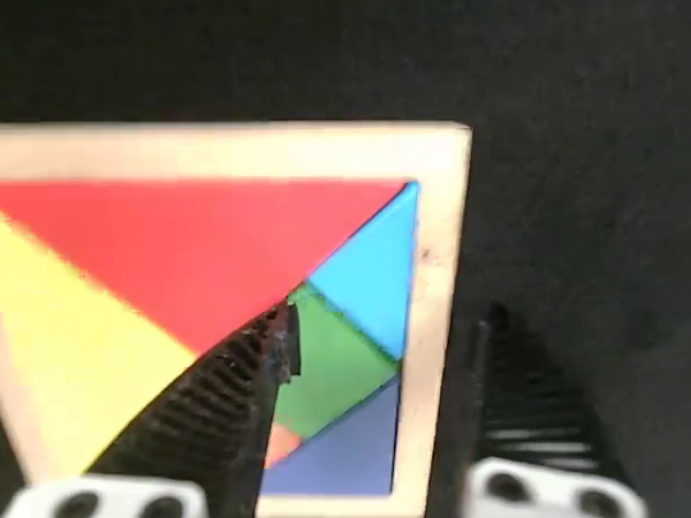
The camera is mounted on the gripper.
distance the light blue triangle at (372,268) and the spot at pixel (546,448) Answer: about 6.6 cm
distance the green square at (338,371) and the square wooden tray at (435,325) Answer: about 3.2 cm
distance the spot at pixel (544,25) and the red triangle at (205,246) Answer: about 9.6 cm
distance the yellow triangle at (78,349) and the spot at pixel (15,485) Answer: about 6.6 cm
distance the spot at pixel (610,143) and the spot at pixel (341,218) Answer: about 6.9 cm
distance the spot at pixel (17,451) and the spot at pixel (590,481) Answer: about 16.9 cm
